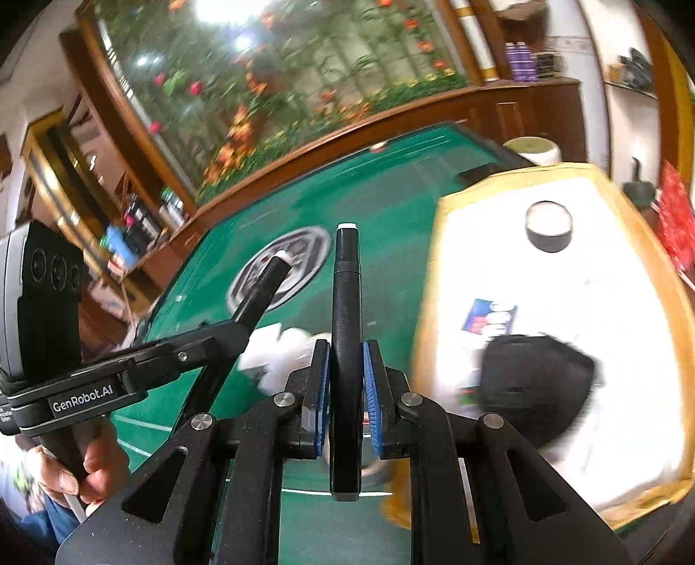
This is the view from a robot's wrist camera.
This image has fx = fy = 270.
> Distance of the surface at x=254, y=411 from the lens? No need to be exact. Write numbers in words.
Seven centimetres
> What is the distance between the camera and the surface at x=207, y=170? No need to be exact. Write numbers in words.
One hundred thirty-four centimetres
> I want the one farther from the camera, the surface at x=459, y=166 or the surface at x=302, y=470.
The surface at x=459, y=166
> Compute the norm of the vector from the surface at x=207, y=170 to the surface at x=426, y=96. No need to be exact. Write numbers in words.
One hundred twenty-eight centimetres
